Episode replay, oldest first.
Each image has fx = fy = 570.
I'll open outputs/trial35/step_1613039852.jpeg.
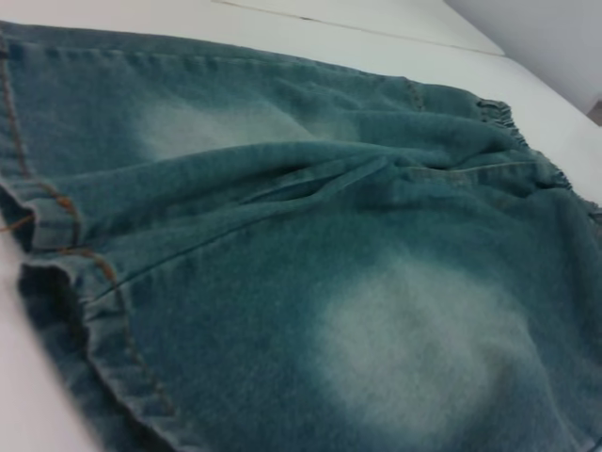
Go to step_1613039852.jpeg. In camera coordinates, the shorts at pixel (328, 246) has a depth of three hundred fifteen millimetres.
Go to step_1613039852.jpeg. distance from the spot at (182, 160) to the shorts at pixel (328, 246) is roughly ninety-four millimetres
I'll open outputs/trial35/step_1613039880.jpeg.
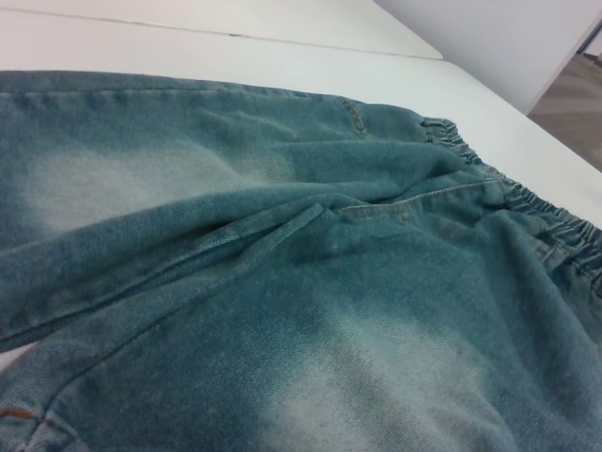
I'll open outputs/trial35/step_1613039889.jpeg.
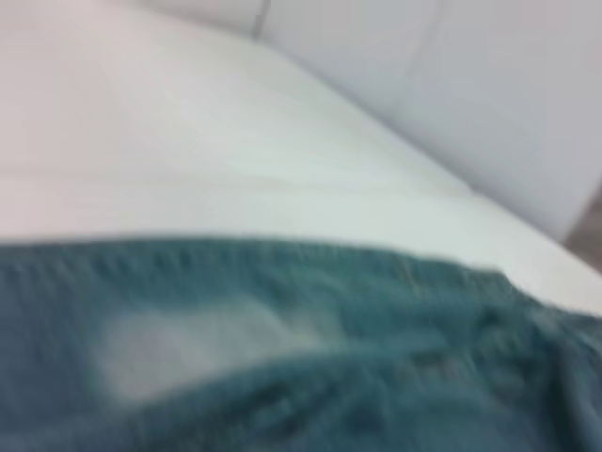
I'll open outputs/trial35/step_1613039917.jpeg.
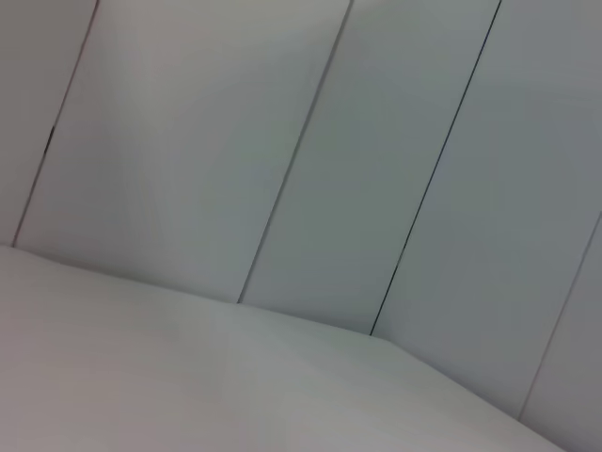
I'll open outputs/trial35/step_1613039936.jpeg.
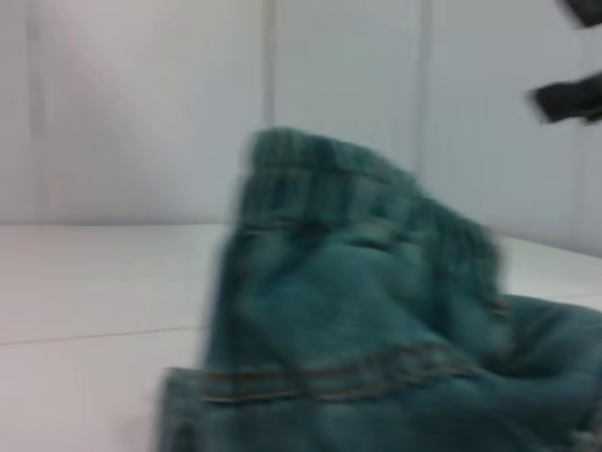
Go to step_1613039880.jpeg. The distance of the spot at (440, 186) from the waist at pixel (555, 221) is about one hundred eight millimetres.
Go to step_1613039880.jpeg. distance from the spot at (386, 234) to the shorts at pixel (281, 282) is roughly ninety-nine millimetres
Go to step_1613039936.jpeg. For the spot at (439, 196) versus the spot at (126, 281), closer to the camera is the spot at (126, 281).
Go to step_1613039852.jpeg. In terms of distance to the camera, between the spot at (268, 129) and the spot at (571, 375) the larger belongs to the spot at (268, 129).
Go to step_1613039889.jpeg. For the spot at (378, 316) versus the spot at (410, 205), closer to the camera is the spot at (378, 316).
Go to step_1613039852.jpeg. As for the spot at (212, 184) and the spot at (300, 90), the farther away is the spot at (300, 90).
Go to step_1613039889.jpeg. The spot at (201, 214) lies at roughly four hundred seventy-six millimetres from the camera.
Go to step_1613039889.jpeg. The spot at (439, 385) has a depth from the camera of three hundred seventy-nine millimetres.
